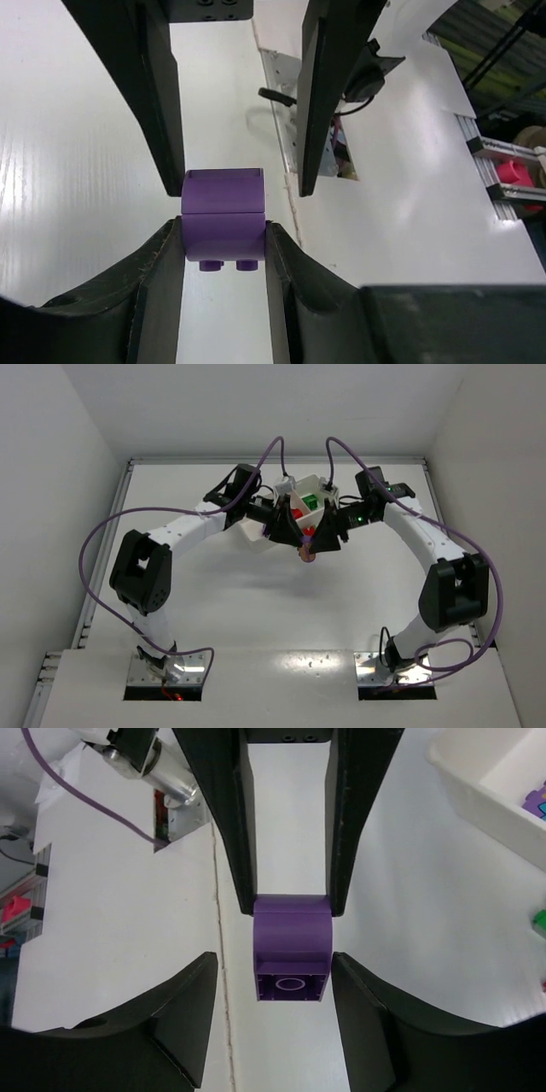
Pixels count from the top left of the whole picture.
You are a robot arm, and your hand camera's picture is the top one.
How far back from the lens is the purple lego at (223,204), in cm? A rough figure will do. 14 cm
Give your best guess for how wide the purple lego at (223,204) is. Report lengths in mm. 31 mm
